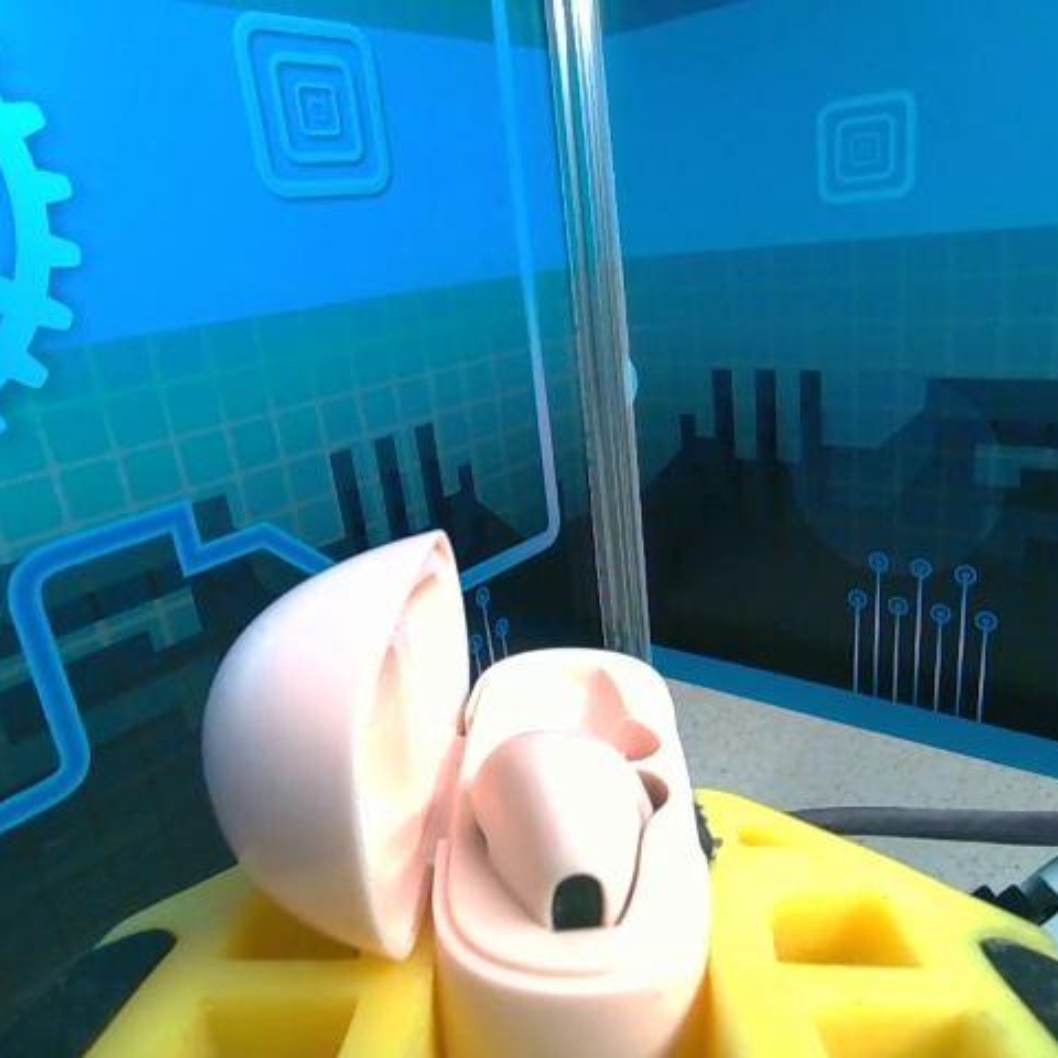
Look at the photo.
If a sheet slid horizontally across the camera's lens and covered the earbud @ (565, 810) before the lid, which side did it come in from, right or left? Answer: Right
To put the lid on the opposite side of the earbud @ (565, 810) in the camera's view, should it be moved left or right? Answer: Right
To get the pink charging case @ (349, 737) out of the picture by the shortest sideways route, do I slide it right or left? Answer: Left
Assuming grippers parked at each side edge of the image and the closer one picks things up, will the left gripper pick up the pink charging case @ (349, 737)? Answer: Yes
